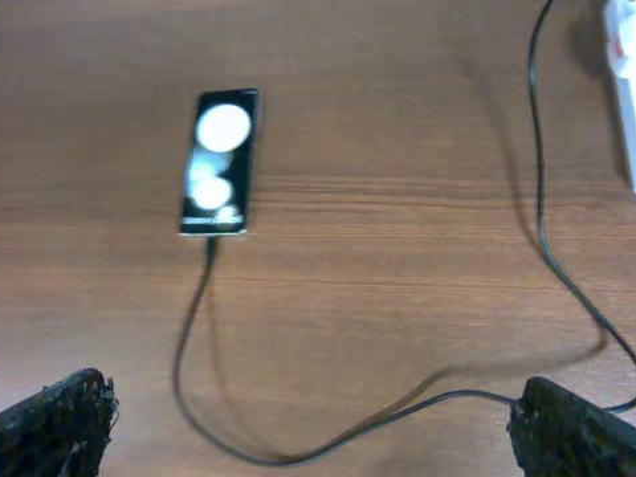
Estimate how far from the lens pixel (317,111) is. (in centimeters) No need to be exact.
45 cm

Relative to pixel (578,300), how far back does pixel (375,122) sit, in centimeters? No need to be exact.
8 cm

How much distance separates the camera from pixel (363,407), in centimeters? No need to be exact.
35 cm

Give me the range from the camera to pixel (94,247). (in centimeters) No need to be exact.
44 cm

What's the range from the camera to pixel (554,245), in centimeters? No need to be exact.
37 cm

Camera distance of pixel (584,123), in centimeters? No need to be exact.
40 cm

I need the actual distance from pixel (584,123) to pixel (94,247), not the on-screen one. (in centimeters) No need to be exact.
50 cm

